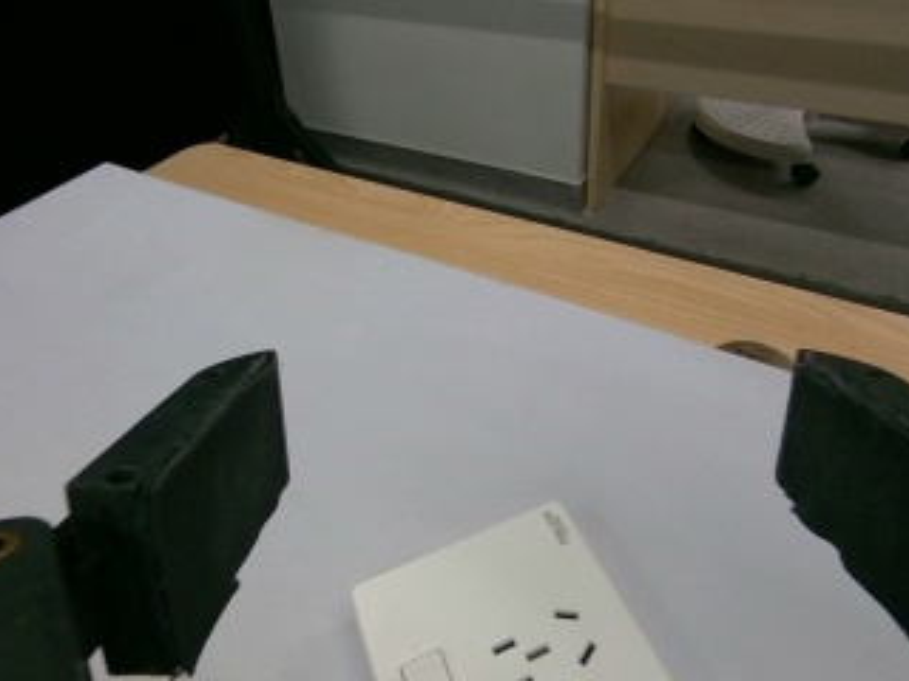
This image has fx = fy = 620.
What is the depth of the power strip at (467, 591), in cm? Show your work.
True size ≈ 9.0 cm
Endpoints: (356, 591), (614, 591)
Apparent size = 614 − 356 = 258 px
Depth = focal length × true size / apparent size = 620 × 9.0 / 258 = 21.6 cm
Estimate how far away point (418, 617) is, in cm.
20.8
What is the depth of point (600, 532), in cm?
25.3
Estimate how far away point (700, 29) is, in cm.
120.1
